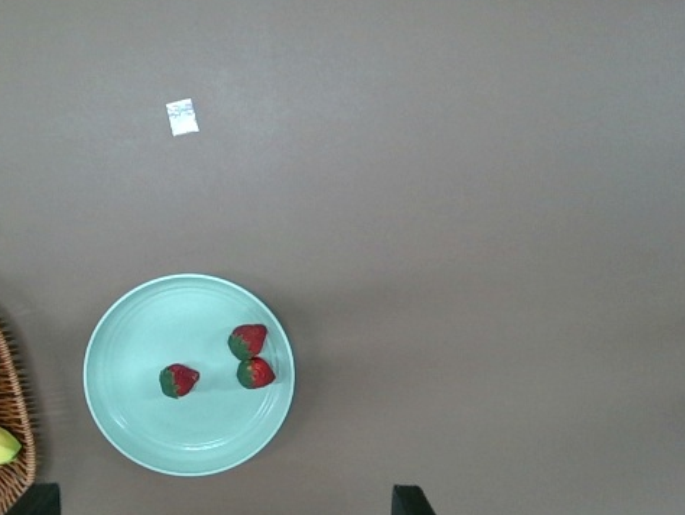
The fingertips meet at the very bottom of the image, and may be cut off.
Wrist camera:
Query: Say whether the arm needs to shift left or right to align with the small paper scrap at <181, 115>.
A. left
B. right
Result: A.
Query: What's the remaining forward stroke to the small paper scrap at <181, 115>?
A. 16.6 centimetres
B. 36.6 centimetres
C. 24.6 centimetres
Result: B.
